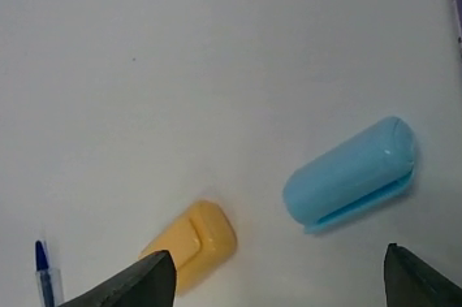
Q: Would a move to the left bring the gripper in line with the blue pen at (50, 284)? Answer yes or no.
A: yes
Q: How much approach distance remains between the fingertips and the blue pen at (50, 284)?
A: 53 mm
